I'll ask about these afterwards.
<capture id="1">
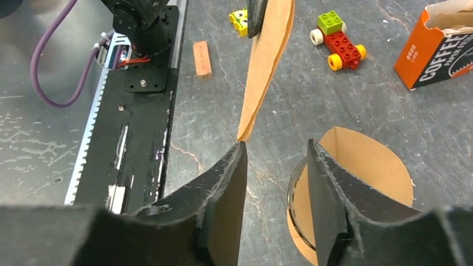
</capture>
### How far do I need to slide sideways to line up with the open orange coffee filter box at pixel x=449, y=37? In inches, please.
Laterally, the open orange coffee filter box at pixel x=449, y=37 lies away from the gripper tips by 9 inches to the right.

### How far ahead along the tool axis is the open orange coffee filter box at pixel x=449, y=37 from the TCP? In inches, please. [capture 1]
Along where the gripper points, the separation between its tips and the open orange coffee filter box at pixel x=449, y=37 is 10 inches.

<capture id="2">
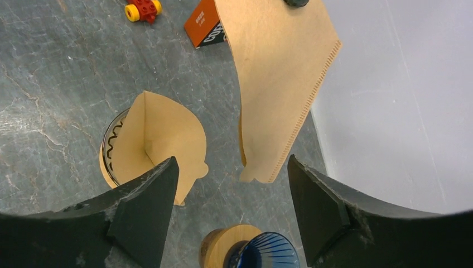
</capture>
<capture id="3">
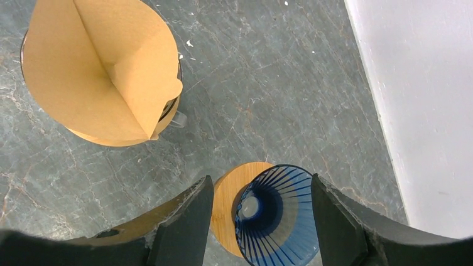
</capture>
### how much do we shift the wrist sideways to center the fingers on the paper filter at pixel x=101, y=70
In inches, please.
Taken left-right from the claw, the paper filter at pixel x=101, y=70 is located 6 inches to the left.

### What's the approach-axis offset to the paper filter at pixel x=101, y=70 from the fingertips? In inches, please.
The axial distance from the jaws to the paper filter at pixel x=101, y=70 is 5 inches.

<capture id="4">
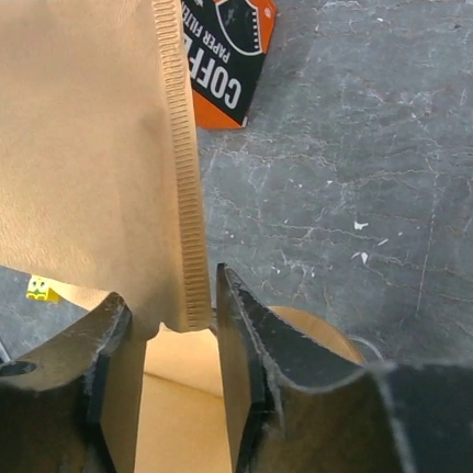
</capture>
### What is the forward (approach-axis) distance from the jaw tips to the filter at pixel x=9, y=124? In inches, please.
Projected onto the approach axis, the distance from the fingertips to the filter at pixel x=9, y=124 comes to 1 inch.

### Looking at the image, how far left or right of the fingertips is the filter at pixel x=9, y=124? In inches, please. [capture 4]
The left/right displacement of the filter at pixel x=9, y=124 relative to the tool tip is 2 inches to the left.

